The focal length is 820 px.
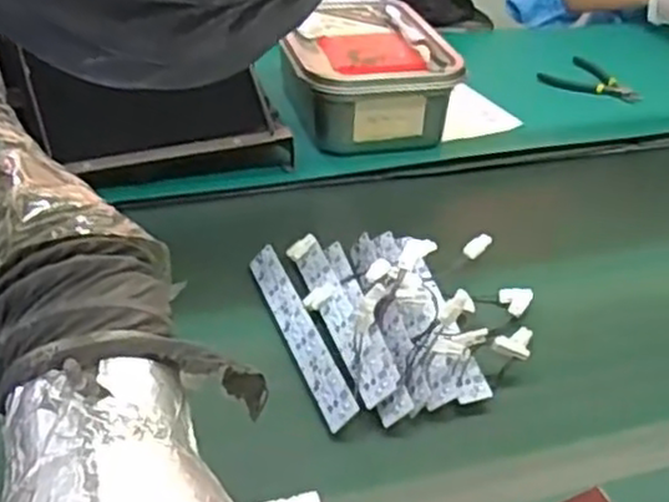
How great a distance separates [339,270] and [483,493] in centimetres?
22.4

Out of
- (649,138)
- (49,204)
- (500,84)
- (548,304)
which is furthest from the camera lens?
(500,84)

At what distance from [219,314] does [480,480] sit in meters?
0.23

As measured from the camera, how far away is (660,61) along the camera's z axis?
1099mm

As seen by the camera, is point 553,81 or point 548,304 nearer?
point 548,304

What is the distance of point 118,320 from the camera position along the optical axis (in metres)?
0.34

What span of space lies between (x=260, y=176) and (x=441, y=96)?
0.20m

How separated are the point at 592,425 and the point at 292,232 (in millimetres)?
304

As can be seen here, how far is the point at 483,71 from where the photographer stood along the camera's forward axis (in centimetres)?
103.2

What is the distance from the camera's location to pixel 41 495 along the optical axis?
299 millimetres

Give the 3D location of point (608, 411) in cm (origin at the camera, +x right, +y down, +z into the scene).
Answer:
(19.4, 11.4, 57.1)

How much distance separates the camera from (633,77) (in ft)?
3.42

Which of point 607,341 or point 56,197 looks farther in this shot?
point 607,341

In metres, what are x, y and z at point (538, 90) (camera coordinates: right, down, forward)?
(0.252, -0.198, 0.999)

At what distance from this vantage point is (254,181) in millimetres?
780

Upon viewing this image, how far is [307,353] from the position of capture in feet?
1.92

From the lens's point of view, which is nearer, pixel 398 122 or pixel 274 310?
pixel 274 310

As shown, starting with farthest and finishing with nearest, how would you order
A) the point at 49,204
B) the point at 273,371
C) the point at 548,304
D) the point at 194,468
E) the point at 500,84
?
the point at 500,84
the point at 548,304
the point at 273,371
the point at 49,204
the point at 194,468

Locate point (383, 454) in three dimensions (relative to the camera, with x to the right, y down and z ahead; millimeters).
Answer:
(32, 133, 533)

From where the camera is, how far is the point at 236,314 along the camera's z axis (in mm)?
622

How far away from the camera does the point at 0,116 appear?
0.41 meters

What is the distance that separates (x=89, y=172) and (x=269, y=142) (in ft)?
0.55

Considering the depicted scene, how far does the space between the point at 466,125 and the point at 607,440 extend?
0.45 meters
